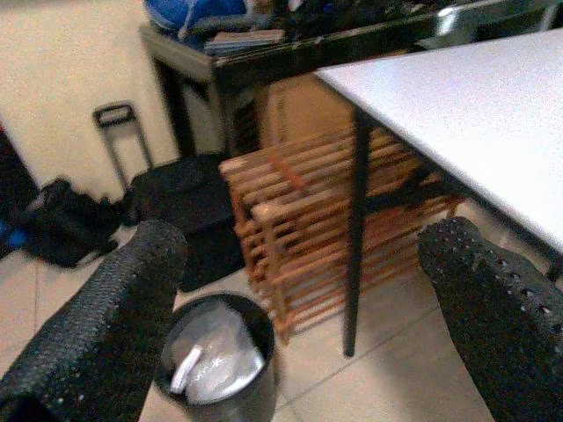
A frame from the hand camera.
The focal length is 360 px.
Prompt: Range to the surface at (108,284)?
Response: The surface at (108,284) sits about 0.068 m away.

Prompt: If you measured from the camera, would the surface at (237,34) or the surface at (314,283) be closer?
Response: the surface at (237,34)

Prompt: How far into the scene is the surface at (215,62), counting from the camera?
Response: 0.745 m or so.

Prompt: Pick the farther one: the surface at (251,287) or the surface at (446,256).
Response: The surface at (251,287) is deeper.

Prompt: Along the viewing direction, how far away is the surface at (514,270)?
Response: It's about 0.071 m away.

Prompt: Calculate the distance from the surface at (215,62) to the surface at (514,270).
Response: roughly 0.766 m

